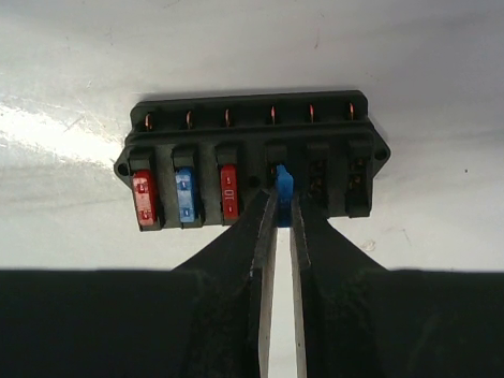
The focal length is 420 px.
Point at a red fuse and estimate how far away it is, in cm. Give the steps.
Location: (144, 186)
Edge pixels: (141, 170), (150, 226)
Size in pixels = √((150 − 141)² + (226 − 170)²) = 57 px
Actual size ≈ 2.2 cm
Depth = focal length × actual size ÷ size in pixels = 420 × 2.2 ÷ 57 = 16.2 cm
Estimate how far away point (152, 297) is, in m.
0.04
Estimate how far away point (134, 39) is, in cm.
16.2
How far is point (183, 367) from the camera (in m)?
0.04
